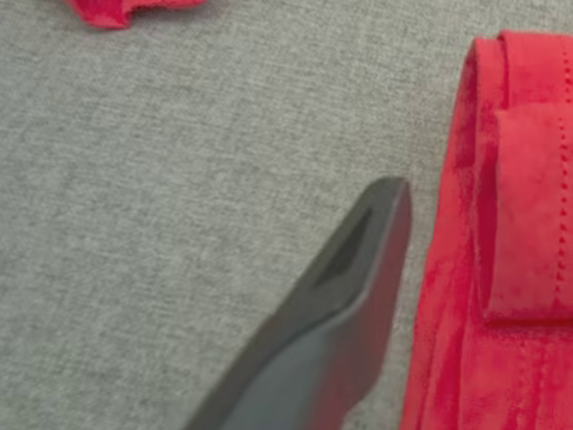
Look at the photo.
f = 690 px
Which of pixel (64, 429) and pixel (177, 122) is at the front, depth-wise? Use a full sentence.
Of pixel (64, 429) and pixel (177, 122), the shallower in depth is pixel (64, 429).
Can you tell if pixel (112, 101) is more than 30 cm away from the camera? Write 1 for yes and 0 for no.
0
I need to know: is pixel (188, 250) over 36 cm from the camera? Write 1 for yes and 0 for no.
0
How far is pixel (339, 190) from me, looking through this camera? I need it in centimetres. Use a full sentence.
Seen from the camera, pixel (339, 190) lies at a depth of 15.7 cm.
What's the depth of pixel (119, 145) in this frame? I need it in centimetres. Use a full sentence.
Judging by eye, pixel (119, 145) is 16.9 cm from the camera.
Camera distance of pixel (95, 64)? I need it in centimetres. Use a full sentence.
Relative to the camera, pixel (95, 64) sits at a depth of 18.2 cm.
